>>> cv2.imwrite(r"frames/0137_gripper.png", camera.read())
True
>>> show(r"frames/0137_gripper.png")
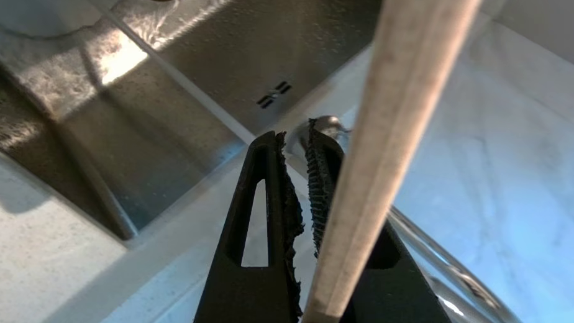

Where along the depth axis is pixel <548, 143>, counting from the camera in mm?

589

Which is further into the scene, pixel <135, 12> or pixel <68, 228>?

pixel <135, 12>

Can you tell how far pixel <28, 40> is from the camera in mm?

404

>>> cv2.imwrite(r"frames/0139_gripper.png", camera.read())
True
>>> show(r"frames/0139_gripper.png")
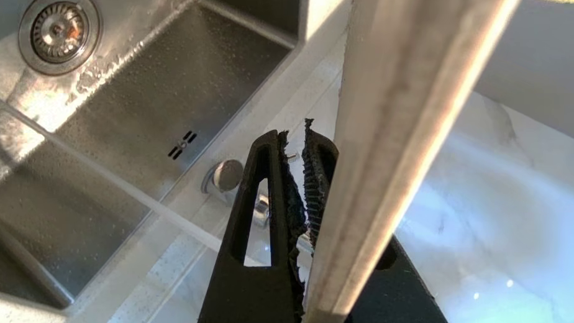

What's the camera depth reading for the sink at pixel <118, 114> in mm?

567

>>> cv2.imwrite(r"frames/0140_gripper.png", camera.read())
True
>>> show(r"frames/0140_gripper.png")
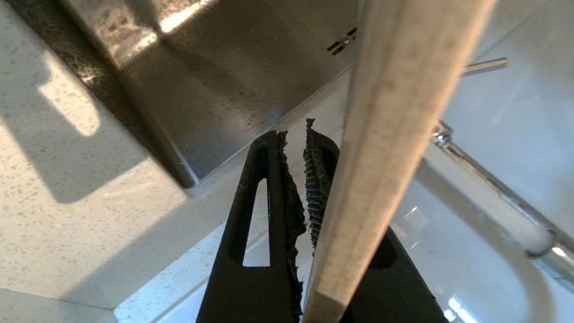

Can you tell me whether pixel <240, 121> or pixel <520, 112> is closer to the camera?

pixel <240, 121>

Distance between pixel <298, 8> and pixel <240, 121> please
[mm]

170

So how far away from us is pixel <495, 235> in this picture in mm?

465

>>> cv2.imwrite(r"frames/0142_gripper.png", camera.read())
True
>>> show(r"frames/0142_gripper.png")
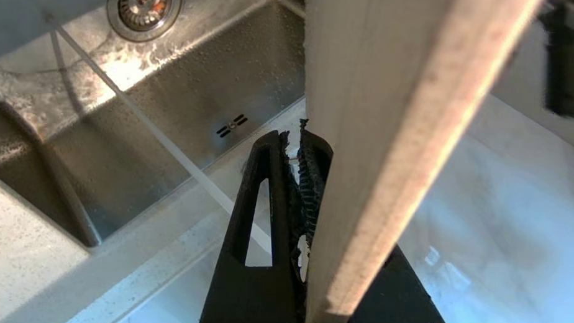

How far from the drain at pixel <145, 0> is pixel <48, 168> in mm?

272

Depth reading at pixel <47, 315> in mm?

478

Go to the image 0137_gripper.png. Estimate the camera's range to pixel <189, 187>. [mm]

459

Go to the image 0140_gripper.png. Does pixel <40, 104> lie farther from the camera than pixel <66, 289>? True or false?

False

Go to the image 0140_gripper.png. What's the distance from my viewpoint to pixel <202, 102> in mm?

457

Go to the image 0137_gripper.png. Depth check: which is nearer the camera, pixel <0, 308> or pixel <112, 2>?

pixel <0, 308>

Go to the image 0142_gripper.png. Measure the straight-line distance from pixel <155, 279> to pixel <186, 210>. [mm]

109

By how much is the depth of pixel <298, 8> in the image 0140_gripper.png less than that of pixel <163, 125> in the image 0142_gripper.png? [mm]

80

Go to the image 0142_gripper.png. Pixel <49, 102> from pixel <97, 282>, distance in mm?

256

